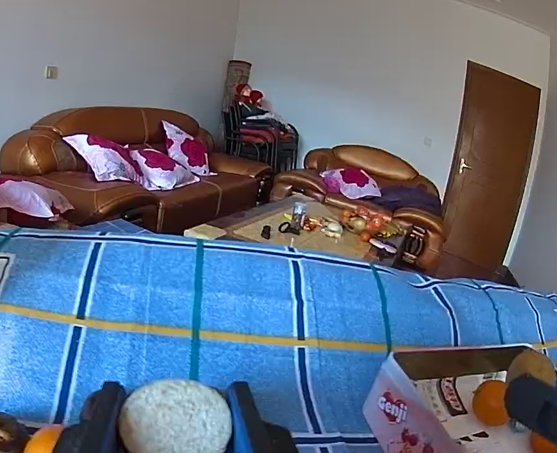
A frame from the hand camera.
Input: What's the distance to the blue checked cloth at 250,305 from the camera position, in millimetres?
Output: I'd say 282 millimetres.
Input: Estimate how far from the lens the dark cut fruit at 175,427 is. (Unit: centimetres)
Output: Approximately 9.0 centimetres.
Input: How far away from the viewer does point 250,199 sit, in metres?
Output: 3.250 metres from the camera.
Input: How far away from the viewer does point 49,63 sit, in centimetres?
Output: Somewhere near 212.9 centimetres.
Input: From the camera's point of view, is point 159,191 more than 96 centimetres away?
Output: yep
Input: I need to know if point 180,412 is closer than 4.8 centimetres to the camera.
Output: nope
